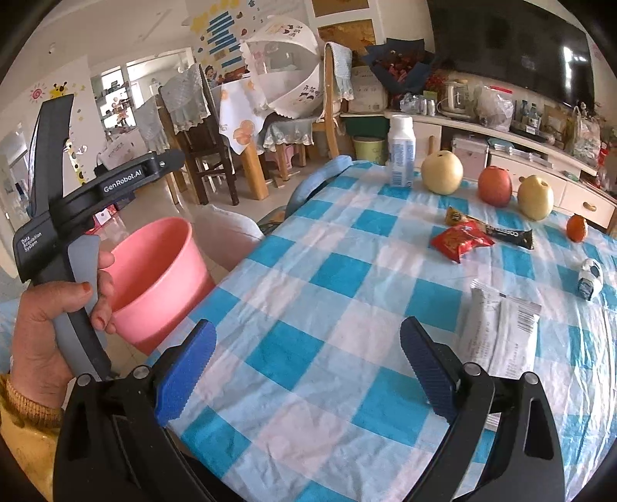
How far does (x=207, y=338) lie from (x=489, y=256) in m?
0.32

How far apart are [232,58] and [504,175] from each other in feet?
7.97

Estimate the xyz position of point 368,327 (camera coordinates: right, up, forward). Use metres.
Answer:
(0.054, -0.067, 0.211)

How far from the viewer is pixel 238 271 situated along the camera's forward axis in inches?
11.68

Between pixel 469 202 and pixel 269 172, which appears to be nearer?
pixel 469 202

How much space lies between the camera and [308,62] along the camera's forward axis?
1.01 metres

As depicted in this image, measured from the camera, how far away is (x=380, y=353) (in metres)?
0.19

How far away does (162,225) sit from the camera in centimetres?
34.9

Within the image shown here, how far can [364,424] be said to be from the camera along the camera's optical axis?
0.14 meters

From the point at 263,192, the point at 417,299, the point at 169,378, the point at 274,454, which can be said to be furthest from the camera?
the point at 263,192

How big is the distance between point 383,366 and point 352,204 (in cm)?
26.8

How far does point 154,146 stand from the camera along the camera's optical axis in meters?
1.28

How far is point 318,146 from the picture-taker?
181.1 cm

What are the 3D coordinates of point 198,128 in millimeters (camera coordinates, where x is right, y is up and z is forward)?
(-665, 759, 1153)

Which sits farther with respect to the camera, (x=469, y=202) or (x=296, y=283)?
(x=469, y=202)

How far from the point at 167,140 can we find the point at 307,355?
5.334 feet

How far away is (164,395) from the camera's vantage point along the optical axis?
0.06 metres

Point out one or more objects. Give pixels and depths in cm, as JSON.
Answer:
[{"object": "red snack bag", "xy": [460, 241], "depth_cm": 24.5}, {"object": "dark bar wrapper", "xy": [498, 231], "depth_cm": 25.8}, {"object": "white packet", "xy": [501, 332], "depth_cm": 14.8}, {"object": "bench", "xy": [293, 277], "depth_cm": 27.5}, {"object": "fruit", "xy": [441, 171], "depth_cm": 34.2}]
